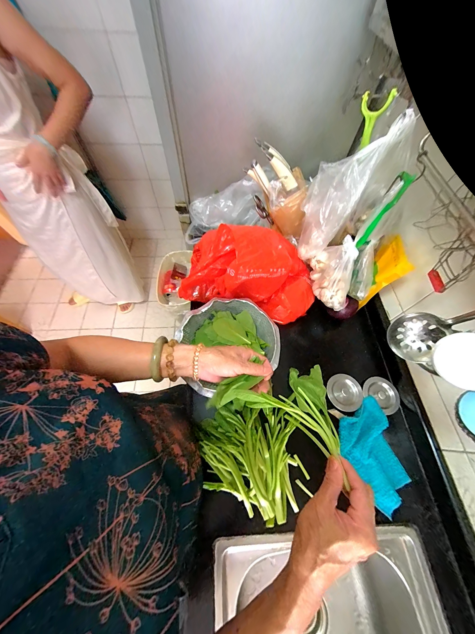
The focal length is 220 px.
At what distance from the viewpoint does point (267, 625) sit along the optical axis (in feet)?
0.788

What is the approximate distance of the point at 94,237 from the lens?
110.0cm

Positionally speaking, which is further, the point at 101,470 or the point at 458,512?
the point at 458,512

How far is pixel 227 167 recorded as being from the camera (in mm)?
749

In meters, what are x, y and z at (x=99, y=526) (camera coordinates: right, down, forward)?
(-0.109, 0.165, 0.178)

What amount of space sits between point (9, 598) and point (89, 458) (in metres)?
0.079

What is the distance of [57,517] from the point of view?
0.161 meters

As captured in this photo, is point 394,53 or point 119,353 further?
point 394,53

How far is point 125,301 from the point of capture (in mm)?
1576

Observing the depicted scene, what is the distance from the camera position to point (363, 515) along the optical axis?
0.820 feet

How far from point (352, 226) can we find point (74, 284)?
1.636 m

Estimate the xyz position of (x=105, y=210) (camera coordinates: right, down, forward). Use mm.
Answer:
(-605, -489, 1012)

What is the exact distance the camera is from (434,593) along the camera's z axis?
452 mm

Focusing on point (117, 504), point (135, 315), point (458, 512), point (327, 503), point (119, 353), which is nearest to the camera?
point (117, 504)

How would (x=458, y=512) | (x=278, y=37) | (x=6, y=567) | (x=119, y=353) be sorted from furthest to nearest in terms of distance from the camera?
(x=278, y=37) → (x=458, y=512) → (x=119, y=353) → (x=6, y=567)

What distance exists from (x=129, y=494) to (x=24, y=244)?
263.3 cm

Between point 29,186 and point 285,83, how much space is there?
905 millimetres

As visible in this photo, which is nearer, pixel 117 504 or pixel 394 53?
pixel 117 504

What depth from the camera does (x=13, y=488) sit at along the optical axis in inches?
5.83

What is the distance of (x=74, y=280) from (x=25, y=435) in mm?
1539

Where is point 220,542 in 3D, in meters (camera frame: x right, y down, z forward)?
(-0.034, 0.444, 0.451)

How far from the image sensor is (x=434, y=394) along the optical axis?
0.498 meters

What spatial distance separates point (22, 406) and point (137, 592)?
0.163 meters
